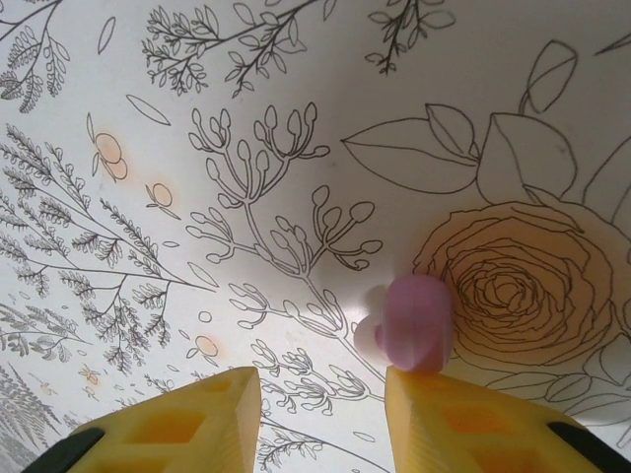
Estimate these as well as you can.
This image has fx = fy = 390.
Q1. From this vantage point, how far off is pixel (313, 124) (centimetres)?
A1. About 7.8 cm.

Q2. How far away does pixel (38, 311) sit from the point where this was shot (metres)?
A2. About 0.177 m.

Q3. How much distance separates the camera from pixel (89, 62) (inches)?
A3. About 3.8 in.

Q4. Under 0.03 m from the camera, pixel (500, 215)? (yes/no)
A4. No.

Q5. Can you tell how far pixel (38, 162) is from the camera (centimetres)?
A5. About 12.4 cm.

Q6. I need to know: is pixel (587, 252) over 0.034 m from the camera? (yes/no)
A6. Yes.

